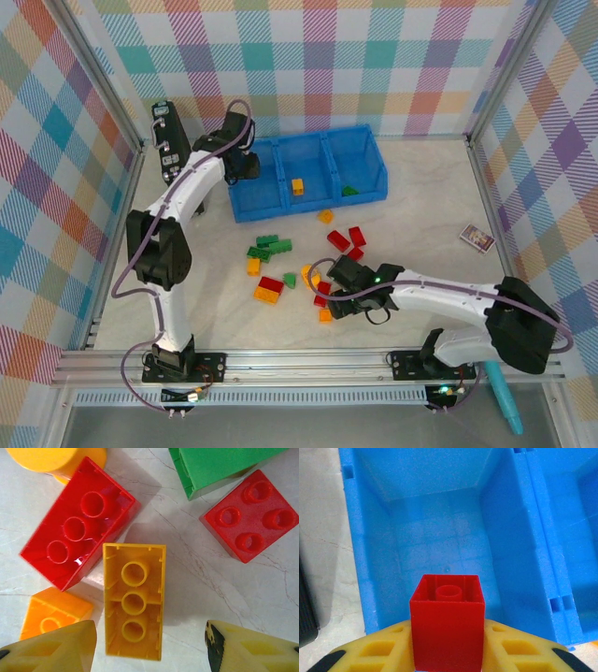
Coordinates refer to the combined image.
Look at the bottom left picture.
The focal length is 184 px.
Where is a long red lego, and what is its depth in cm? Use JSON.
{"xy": [77, 527], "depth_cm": 9.9}
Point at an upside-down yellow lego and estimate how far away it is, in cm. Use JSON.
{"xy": [134, 599], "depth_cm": 10.7}
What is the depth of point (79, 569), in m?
0.098
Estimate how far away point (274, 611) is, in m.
0.110
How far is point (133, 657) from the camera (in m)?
0.100
